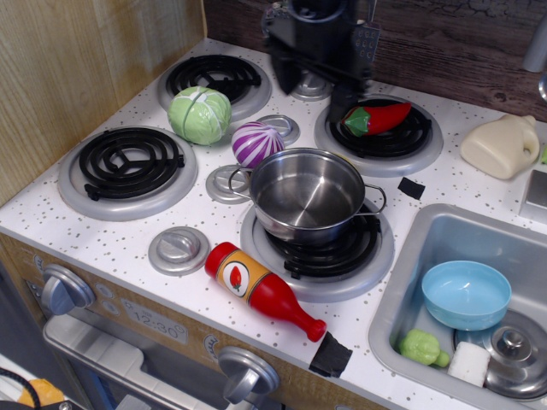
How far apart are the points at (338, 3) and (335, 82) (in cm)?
6.6
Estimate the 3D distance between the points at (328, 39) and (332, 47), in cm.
1.3
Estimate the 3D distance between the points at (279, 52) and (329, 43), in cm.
5.3
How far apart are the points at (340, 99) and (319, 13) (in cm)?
7.8
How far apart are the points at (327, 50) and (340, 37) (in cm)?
1.7
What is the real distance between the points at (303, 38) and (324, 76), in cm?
4.2
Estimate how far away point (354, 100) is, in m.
0.451
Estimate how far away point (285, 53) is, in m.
0.435
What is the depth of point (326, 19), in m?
0.364
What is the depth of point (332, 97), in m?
0.425
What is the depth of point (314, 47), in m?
0.396
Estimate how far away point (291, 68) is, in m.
0.456
